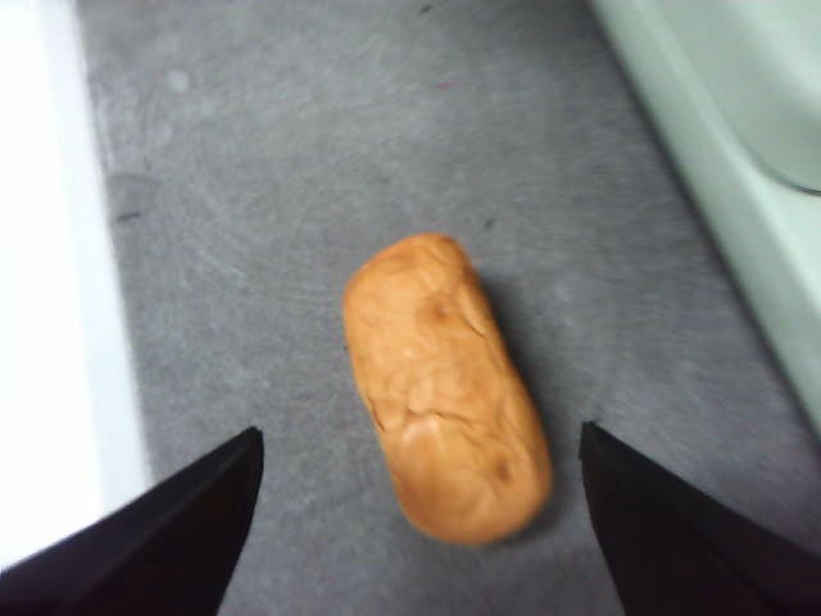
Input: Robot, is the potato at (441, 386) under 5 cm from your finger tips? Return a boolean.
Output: true
